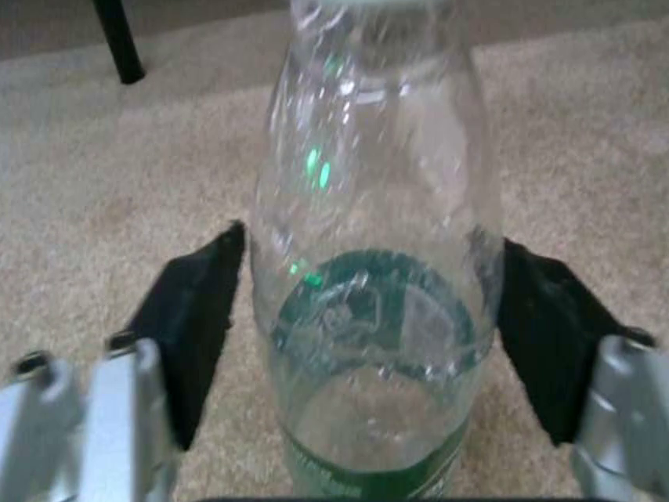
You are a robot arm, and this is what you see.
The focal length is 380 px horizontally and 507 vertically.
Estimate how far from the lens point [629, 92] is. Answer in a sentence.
The estimated depth of point [629, 92] from the camera is 0.334 metres.
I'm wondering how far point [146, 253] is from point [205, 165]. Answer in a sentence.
The real-world distance between point [205, 165] and point [146, 253] is approximately 0.082 metres.
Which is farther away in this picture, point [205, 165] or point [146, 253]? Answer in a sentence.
Measured from the camera, the farther of point [205, 165] and point [146, 253] is point [205, 165].
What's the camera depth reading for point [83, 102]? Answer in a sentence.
The depth of point [83, 102] is 0.405 metres.
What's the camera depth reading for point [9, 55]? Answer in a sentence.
The distance between the lens and point [9, 55] is 0.490 metres.
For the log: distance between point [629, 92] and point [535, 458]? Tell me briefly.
Straight-line distance, point [629, 92] to point [535, 458]: 0.288 metres.
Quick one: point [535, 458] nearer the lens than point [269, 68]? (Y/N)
Y
